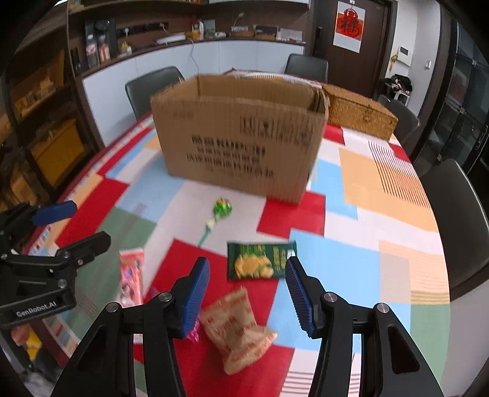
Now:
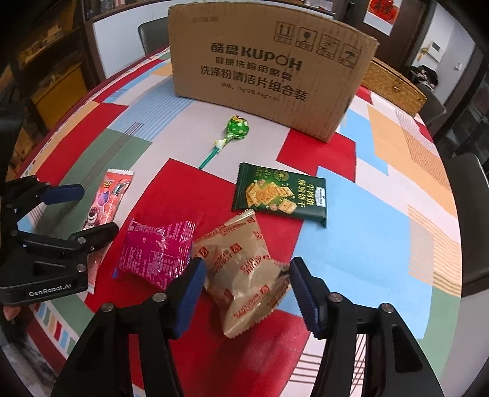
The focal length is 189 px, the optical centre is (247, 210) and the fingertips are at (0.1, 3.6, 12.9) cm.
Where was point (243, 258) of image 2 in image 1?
[237, 326]
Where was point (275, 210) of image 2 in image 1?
[258, 277]
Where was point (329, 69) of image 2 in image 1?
[288, 151]
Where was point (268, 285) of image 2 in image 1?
[255, 343]
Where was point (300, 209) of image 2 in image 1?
[276, 273]
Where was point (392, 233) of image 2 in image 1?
[362, 271]
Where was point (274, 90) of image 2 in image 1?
[248, 171]
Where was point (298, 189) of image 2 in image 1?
[273, 257]
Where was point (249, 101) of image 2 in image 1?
[229, 181]
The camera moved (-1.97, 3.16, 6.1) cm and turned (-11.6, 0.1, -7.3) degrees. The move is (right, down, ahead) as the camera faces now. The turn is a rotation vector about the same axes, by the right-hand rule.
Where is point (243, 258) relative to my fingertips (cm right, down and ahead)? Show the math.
In image 1: (237, 326)
Lens distortion: too large to triangulate
Depth ≈ 11.2 cm
Right of the camera = (x - centre x) · depth / focal length = (243 - 247) · 11.2 / 189 = -0.2 cm
Down from the camera = (y - centre y) · depth / focal length = (258 - 210) · 11.2 / 189 = 2.8 cm
From the fingertips = (right, down, depth) - fingertips = (-0.2, 2.8, 11.2) - (0.1, 3.6, 12.9) = (-0.3, -0.8, -1.7) cm
If I closed now, would that point be between the fingertips? maybe
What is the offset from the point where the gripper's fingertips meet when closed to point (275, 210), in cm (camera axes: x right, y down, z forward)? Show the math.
In image 1: (258, 277)
Lens distortion: small
Without the rotation = (258, 277) rotated by (11.6, -0.1, 7.3) degrees = (251, 237)
Parallax in y = 237 - 210 = 27 px
Pixels from centre = 237 - 210 = 27 px
Depth = (focal length · move down - pixels from centre · move ahead) / parallax = (189 · 3.16 - 27 · 6.1) / 27 = (597.24 - 164.7) / 27 = 432.54 / 27 = 16.0 cm
Right of the camera = (x - centre x) · depth / focal length = (275 - 247) · 16.0 / 189 = 2.4 cm
Down from the camera = (y - centre y) · depth / focal length = (210 - 210) · 16.0 / 189 = 0.0 cm
From the fingertips = (right, down, depth) - fingertips = (2.4, 0.0, 16.0) - (0.1, 3.6, 12.9) = (2.3, -3.6, 3.1) cm
If I closed now, would that point be between the fingertips? no
